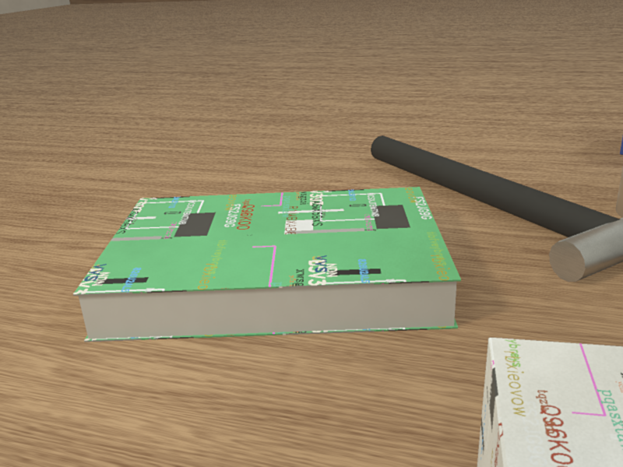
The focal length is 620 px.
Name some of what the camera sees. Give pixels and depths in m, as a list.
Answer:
- book [272, 267]: 0.357 m

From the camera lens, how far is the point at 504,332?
34.2 centimetres

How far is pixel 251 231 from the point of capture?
1.327ft

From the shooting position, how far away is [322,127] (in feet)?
2.483

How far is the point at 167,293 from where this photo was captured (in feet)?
1.115

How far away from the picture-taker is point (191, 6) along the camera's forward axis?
2709 millimetres

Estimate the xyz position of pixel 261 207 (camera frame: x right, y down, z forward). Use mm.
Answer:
(-36, -19, 442)

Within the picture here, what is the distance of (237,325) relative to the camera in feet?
1.144

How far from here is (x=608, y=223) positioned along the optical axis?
1.331 feet

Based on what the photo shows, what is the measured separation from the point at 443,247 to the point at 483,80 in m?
0.676

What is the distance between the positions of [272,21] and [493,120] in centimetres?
136.9

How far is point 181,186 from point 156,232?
181mm

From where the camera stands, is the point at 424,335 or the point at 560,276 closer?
the point at 424,335

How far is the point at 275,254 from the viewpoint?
372 mm

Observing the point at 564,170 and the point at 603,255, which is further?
the point at 564,170

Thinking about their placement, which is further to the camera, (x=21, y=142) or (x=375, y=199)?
(x=21, y=142)

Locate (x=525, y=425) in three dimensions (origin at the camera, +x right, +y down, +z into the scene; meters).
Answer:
(0.059, 0.053, 0.171)

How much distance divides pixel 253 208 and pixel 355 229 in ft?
0.274
